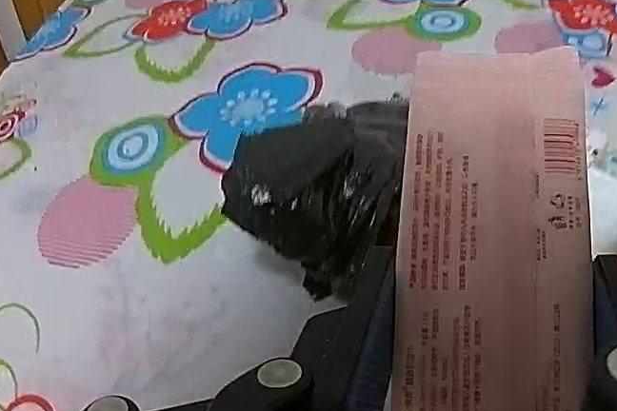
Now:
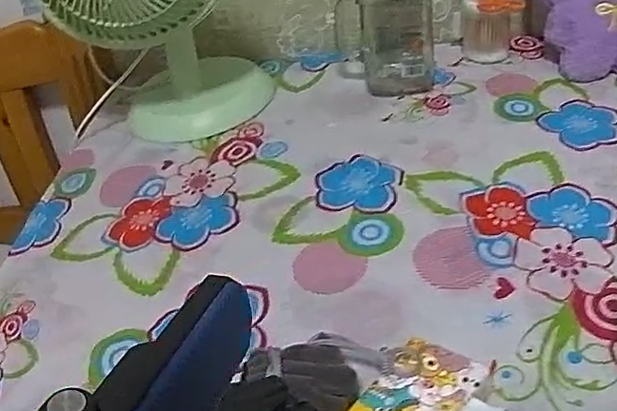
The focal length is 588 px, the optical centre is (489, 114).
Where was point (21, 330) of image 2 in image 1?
[15, 129]
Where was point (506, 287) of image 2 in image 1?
[603, 77]
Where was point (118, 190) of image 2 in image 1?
out of view
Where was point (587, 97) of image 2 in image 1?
out of view
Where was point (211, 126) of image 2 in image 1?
out of view
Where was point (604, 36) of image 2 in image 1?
out of view
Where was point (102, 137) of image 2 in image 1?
out of view
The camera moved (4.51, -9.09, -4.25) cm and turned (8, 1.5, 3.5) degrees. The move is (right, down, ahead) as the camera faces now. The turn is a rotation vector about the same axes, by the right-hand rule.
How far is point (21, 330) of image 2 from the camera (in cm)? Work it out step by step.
In image 1: (15, 129)
Lens distortion: too large to triangulate
Depth by eye ≈ 29.6 cm
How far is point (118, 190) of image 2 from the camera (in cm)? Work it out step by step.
In image 1: out of view, so can't triangulate
Depth by eye ≈ 45.0 cm
